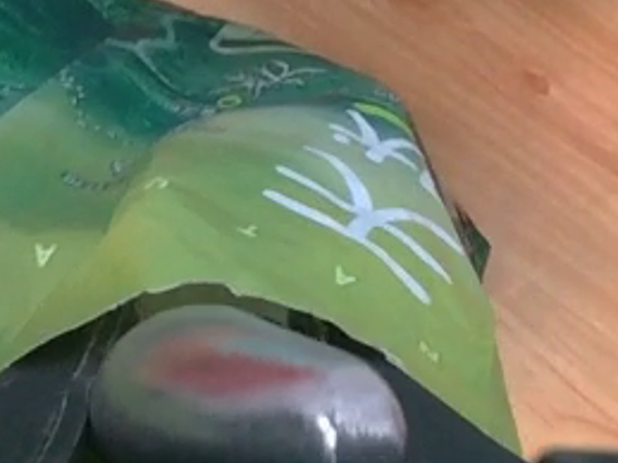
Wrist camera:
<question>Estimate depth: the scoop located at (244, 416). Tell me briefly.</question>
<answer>About 8.3 cm.</answer>
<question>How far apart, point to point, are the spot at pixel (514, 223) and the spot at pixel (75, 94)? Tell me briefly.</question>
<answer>Close to 17.5 cm.</answer>
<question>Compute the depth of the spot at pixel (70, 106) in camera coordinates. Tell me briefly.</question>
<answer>Close to 19.9 cm.</answer>
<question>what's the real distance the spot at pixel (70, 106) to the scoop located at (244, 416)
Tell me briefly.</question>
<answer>~13.0 cm</answer>
